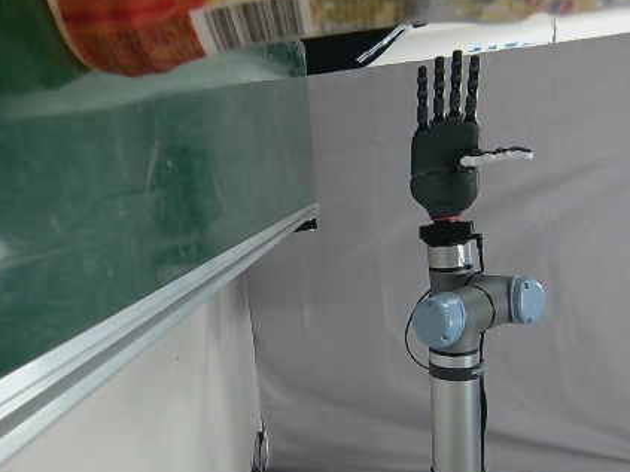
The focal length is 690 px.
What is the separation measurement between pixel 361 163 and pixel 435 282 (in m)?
0.414

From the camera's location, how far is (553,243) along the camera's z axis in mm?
1508

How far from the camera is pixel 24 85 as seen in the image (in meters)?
0.184

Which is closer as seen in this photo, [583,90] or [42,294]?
[42,294]

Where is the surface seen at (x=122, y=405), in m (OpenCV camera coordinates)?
(-0.218, 0.193, 0.759)

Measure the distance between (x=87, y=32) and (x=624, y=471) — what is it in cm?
159.5

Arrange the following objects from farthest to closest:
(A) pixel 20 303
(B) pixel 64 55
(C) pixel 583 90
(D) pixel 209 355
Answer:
1. (C) pixel 583 90
2. (D) pixel 209 355
3. (B) pixel 64 55
4. (A) pixel 20 303

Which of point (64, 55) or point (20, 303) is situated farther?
point (64, 55)

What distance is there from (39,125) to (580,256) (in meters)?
1.461

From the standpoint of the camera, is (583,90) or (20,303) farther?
(583,90)

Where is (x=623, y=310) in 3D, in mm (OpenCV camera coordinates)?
(643, 157, 1500)

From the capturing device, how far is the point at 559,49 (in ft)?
4.903

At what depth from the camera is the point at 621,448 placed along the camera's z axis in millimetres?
1510

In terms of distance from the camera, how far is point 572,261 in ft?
4.939

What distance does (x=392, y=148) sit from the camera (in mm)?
1523

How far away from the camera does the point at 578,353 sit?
1509 mm

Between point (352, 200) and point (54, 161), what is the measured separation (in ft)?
4.428

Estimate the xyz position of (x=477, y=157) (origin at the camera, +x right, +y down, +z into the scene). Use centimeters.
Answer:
(26.2, -12.8, 114.9)

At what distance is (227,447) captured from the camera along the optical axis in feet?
4.086

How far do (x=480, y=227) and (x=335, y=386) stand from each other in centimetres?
47.4

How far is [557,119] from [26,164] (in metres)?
1.461

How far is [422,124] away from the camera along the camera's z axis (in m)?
1.186

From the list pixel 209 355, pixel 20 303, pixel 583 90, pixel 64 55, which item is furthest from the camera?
pixel 583 90
